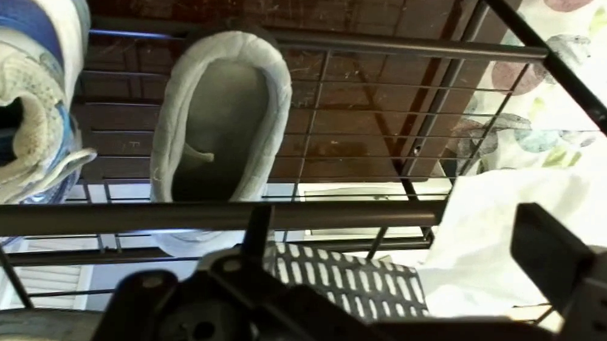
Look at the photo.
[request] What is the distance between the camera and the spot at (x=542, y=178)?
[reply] roughly 22.3 centimeters
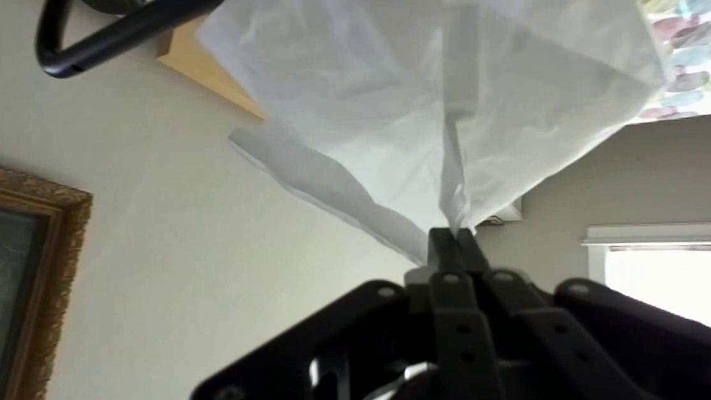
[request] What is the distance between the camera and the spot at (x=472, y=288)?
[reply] roughly 12.1 centimeters
